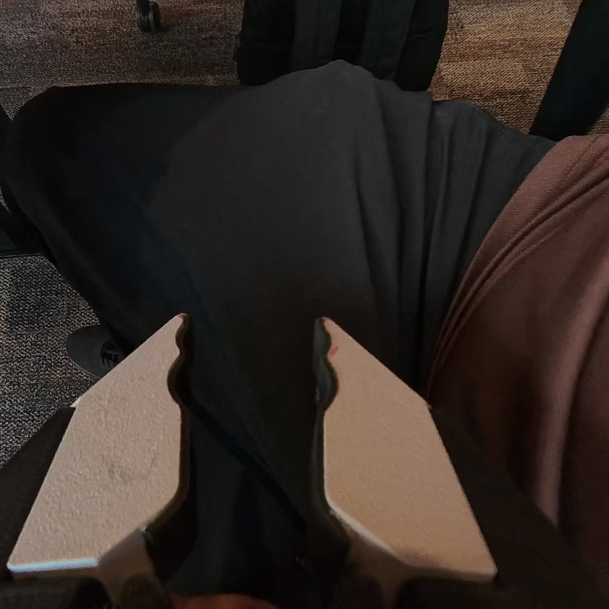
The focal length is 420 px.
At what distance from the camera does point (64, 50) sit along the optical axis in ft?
3.431

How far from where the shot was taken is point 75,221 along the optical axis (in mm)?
224

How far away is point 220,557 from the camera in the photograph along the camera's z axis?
0.574 feet

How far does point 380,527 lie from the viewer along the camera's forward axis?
0.216 ft

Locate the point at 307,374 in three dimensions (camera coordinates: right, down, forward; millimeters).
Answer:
(0, 31, 181)

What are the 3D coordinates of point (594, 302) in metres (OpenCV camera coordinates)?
(0.087, 0.001, 0.141)

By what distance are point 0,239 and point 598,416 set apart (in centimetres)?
94.4

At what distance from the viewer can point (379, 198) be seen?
0.202 meters

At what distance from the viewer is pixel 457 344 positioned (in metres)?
0.183

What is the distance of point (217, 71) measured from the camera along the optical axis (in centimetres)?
106.6

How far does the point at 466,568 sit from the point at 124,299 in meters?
0.194

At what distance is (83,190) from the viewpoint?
22.3 cm

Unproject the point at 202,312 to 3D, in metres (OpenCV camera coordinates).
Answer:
(-0.048, 0.004, 0.191)

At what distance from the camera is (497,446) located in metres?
0.143

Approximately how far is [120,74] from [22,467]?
1.187 m
